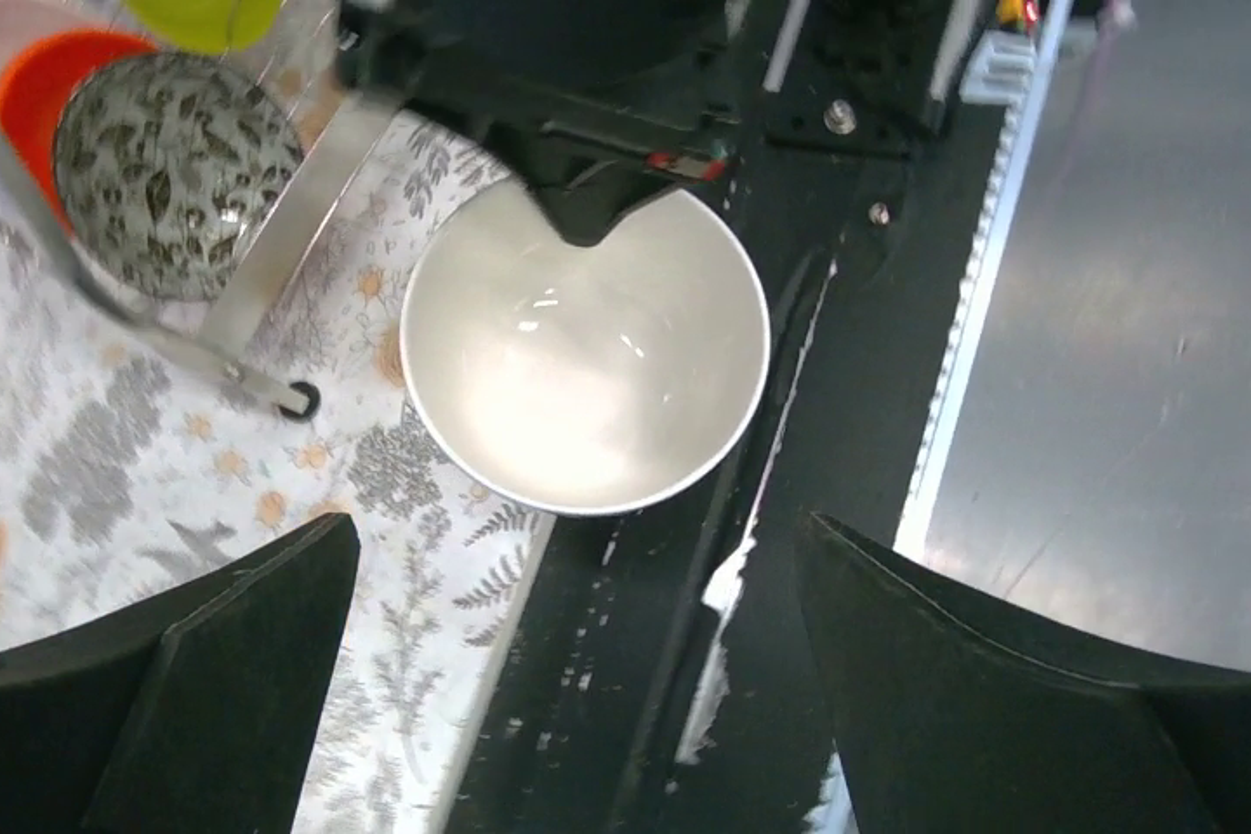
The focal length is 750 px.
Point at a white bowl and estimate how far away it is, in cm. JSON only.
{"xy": [588, 351], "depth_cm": 28.4}
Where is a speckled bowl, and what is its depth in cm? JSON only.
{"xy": [178, 155], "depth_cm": 39.5}
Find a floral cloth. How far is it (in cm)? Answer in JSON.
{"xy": [117, 476], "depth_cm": 45.1}
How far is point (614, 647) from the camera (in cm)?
33.7
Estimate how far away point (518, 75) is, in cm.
16.8
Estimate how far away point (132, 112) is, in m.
0.359
